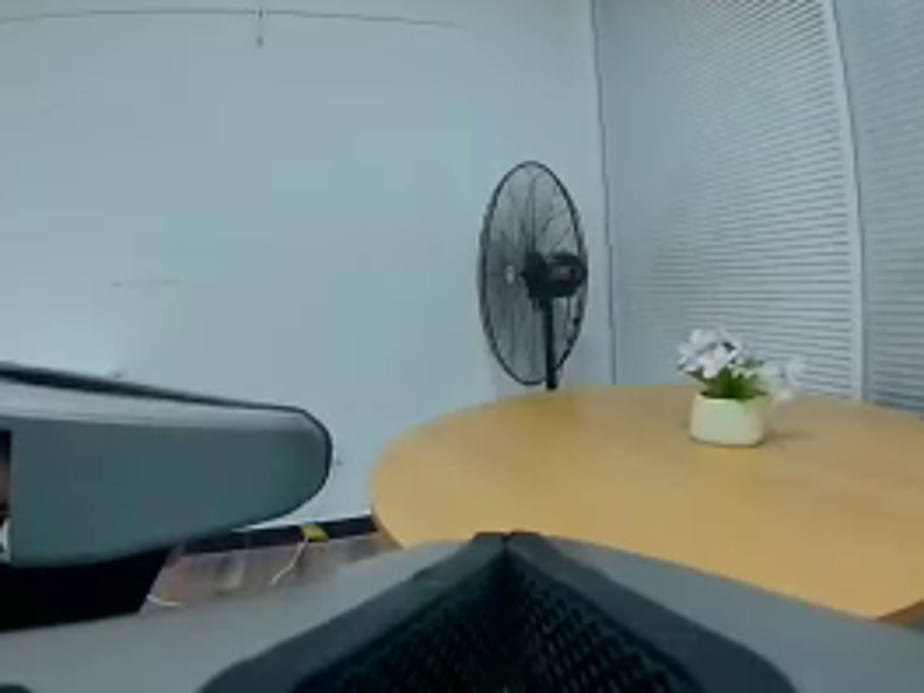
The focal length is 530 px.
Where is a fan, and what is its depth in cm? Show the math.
Location: (533, 232)
Opposite edges: (481, 274), (586, 274)
Size in pixels = 586 - 481 = 105 px
Physical size: about 38.2 cm
Distance from the camera = focal length * physical size / size in pixels = 530 * 38.2 / 105 = 192.8 cm
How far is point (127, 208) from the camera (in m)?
1.774
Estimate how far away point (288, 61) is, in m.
1.962
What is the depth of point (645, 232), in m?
1.888
